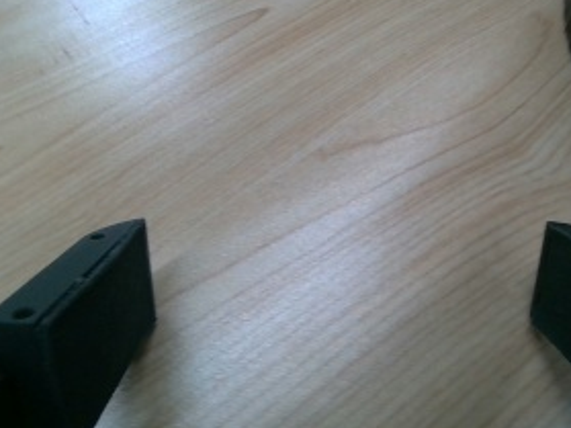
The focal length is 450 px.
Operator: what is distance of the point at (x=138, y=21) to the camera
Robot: 14.7 cm.
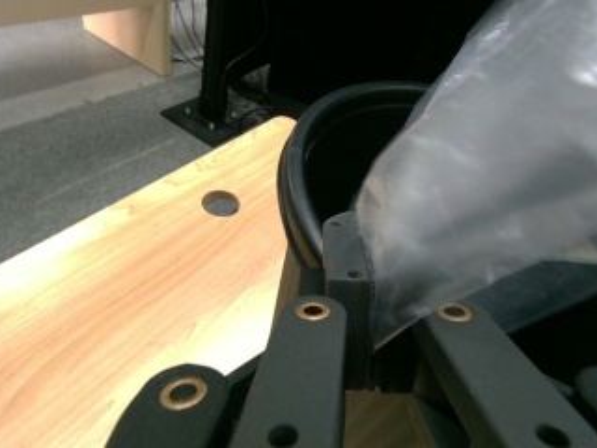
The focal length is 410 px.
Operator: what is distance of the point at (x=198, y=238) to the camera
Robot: 49.5 cm.
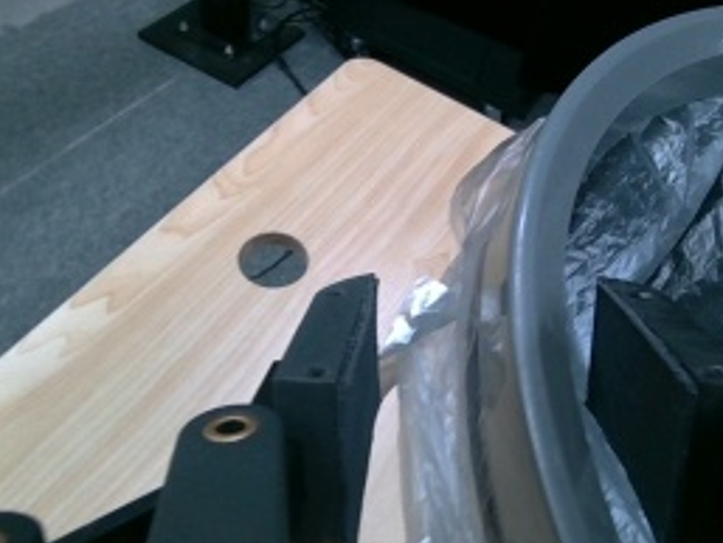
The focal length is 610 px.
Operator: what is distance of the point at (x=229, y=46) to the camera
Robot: 158.4 cm.
